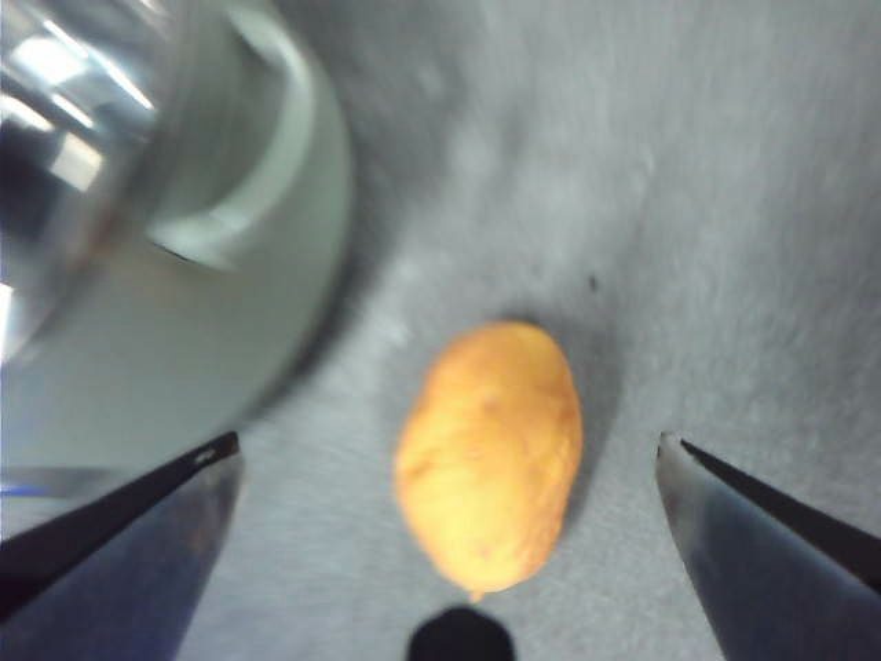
[request] Along the gripper's pointing direction, would the potato lie beyond a 10cm advance?
[reply] no
[request] In the wrist image, what vertical offset does the potato have from the end effector's pointing axis (centimetres)? Positive means up.
[reply] -3.6
[request] From the jaws, how far left or right is the potato (centimetres)? Count right as positive.
[reply] +1.2
